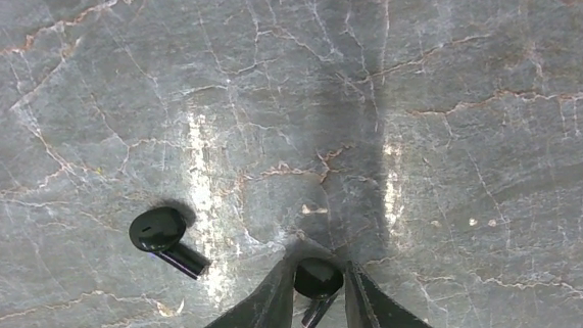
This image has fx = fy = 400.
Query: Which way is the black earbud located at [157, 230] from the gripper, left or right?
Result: left
